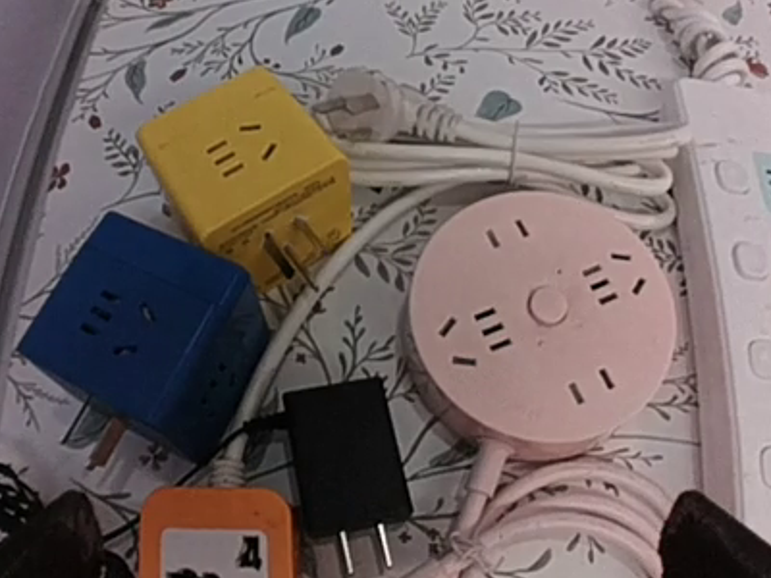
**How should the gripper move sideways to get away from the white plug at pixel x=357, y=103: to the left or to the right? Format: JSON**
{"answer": "right"}

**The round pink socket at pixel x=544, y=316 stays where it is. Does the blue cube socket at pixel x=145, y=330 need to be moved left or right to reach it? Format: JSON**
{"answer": "right"}

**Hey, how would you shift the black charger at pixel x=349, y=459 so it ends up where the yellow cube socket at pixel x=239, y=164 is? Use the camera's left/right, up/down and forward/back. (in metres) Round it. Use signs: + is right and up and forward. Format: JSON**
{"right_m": -0.04, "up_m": 0.10, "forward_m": 0.02}

